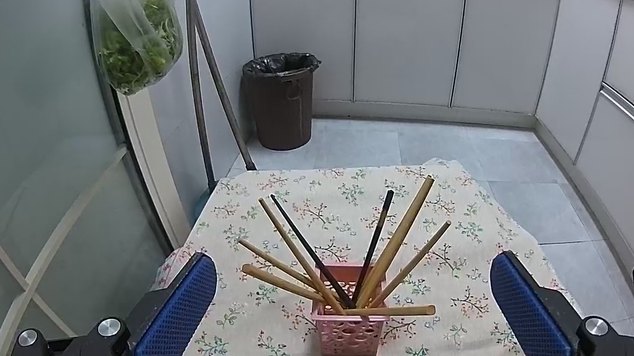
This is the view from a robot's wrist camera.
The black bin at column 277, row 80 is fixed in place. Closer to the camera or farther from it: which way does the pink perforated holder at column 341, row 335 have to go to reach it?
Farther.
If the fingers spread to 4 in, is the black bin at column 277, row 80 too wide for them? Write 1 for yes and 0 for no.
1
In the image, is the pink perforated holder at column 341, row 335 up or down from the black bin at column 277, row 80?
Down.
